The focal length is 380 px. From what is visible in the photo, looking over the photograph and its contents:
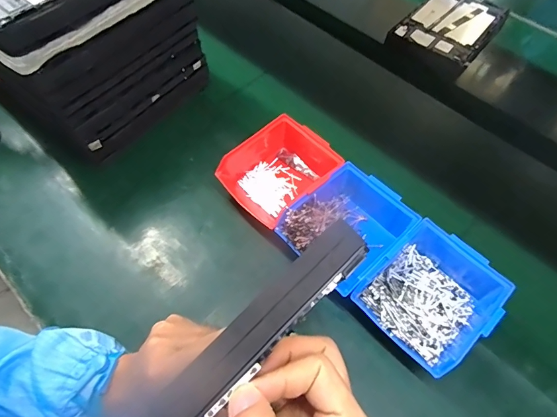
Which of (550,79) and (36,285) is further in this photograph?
(550,79)

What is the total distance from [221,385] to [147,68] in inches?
18.24

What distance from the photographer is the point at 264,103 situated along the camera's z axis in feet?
2.295

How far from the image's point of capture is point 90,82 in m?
0.464

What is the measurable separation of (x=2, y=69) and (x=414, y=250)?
24.09 inches

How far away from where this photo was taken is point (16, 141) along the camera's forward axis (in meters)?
0.590

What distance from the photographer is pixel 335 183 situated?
539mm

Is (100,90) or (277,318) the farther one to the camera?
(100,90)

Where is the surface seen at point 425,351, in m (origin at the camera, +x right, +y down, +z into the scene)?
(0.160, 0.156, 0.411)

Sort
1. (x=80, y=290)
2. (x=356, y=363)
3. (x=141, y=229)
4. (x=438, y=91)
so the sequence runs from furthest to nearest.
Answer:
1. (x=438, y=91)
2. (x=141, y=229)
3. (x=80, y=290)
4. (x=356, y=363)

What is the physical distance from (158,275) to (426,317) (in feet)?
1.075

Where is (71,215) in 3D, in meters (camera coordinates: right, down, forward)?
(-0.290, 0.011, 0.519)

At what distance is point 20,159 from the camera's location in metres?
0.574

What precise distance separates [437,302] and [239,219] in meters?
0.272

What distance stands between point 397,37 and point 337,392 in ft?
2.307

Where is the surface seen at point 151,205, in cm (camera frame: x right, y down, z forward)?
(-18.1, -0.3, 53.1)

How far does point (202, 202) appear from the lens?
53.2 cm

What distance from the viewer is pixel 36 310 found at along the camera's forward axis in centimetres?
44.8

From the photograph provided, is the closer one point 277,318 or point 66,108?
point 277,318

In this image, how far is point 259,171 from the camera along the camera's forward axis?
559 mm

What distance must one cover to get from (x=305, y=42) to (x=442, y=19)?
27.0 cm

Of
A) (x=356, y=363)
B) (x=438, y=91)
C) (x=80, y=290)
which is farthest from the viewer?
(x=438, y=91)

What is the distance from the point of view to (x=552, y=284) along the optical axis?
1.710ft
